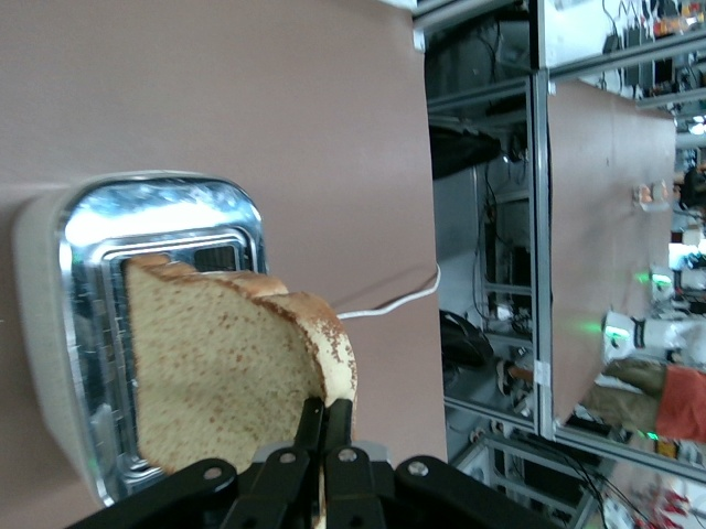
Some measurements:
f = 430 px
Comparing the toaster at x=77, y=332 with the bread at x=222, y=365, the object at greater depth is the toaster.
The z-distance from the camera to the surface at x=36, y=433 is 16 inches.
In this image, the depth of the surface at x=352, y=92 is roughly 26 inches.
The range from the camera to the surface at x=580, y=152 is 57 inches.
